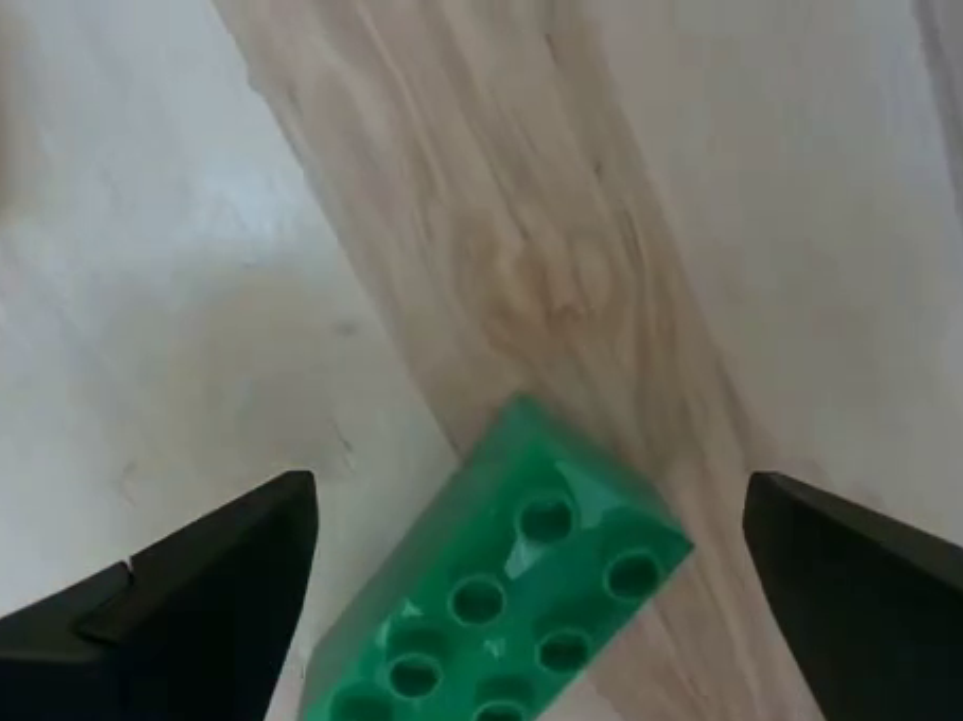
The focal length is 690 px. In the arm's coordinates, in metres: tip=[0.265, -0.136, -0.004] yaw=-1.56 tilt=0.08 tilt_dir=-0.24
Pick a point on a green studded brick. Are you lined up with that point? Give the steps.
Green studded brick: pixel (546, 543)
Where the gripper would land: (540, 507)
Gap right in the picture: about 0.000 m
Gap up in the picture: about 0.001 m
Picture right, in the arm's axes = (cos(yaw), sin(yaw)) = (cos(-1.56), sin(-1.56)) = (0.011, -1.000)
Picture up, in the arm's axes = (-sin(yaw), cos(yaw)) = (1.000, 0.011)
Move = gap right * picture right + gap up * picture up = 0.000 * (0.011, -1.000) + 0.001 * (1.000, 0.011) = (0.001, 0.000) m
Target = tip + move = (0.265, -0.136) + (0.001, 0.000) = (0.266, -0.136) m
Length of the move = sqrt(0.001^2 + 0.000^2) = 0.001 m
Lined up (within 0.02 m)? 0.001 < 0.02, so yes
